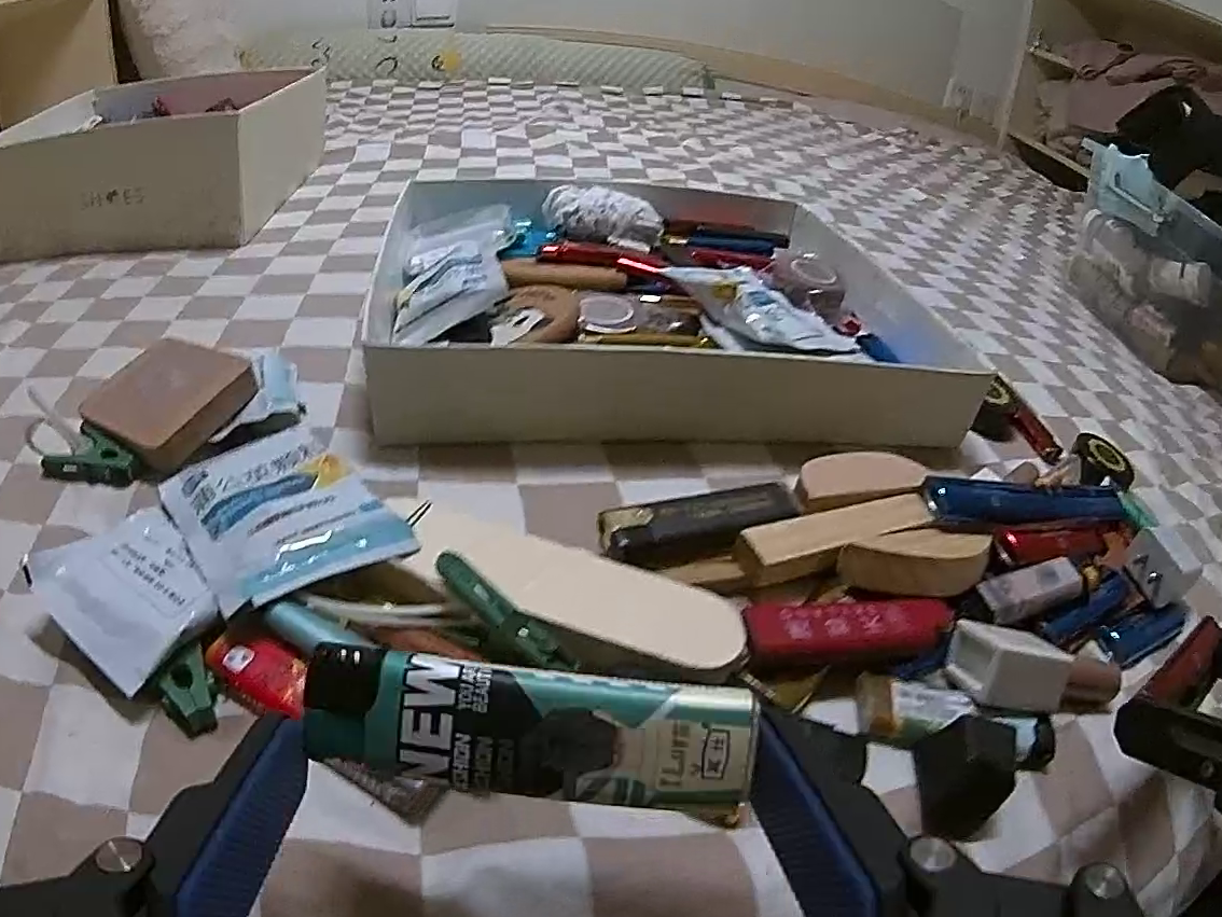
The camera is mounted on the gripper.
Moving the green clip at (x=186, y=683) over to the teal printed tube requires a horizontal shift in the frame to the right.
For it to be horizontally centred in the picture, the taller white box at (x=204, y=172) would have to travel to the right.
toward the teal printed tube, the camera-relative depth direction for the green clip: closer
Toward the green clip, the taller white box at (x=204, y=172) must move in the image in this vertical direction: down.
